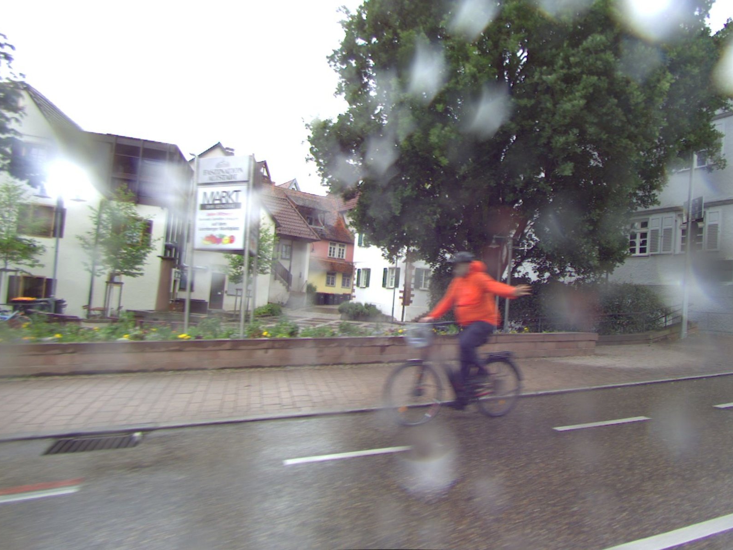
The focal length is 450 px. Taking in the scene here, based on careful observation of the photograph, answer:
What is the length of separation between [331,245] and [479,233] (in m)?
29.8

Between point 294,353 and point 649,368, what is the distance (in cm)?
658

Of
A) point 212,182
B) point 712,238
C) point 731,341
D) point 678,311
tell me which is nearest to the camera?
point 212,182

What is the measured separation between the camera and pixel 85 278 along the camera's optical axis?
22.7 metres

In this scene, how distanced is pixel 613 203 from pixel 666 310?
476cm

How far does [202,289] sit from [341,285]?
15643 mm

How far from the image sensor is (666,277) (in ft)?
51.6

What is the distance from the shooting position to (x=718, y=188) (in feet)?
47.6

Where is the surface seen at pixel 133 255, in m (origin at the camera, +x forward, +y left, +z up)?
(20.01, 9.99, 0.80)

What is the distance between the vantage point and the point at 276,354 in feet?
26.2

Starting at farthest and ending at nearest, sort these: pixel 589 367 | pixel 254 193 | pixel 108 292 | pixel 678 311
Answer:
pixel 108 292, pixel 678 311, pixel 254 193, pixel 589 367

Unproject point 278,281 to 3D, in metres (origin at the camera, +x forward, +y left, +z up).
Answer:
(35.14, 6.74, -0.49)

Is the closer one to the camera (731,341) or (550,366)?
(550,366)

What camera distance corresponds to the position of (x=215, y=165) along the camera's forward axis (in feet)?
30.0

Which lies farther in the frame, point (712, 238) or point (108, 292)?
point (108, 292)

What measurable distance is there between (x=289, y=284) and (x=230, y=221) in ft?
91.5

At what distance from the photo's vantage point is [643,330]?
1248 cm

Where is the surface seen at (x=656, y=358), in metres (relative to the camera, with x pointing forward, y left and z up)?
(8.93, -5.97, -1.66)

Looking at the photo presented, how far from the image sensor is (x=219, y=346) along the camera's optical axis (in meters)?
7.75

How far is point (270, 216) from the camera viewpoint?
104ft

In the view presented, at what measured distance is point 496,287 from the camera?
5.33 meters

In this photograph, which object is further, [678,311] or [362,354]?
[678,311]

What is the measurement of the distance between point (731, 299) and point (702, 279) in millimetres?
1052
